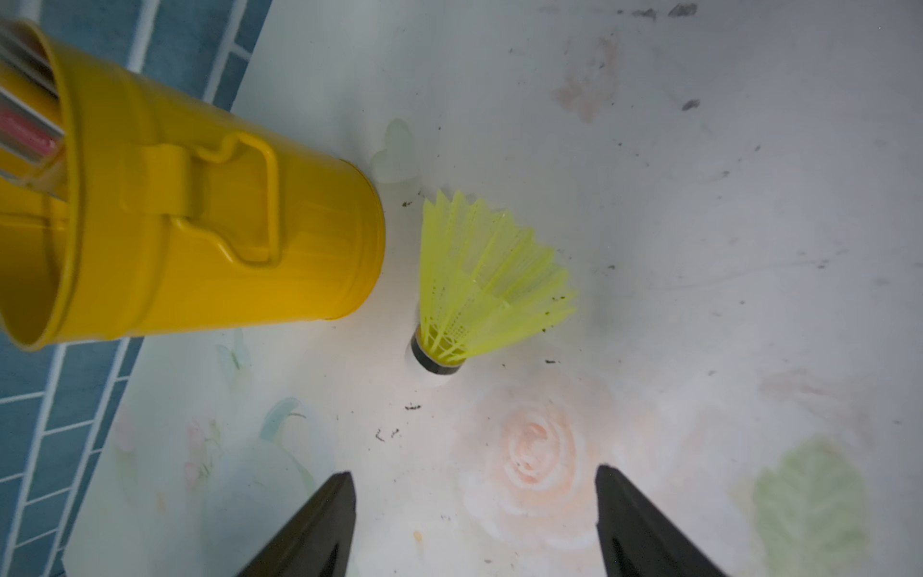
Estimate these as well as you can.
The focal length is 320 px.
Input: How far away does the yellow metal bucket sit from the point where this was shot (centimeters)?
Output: 9.7
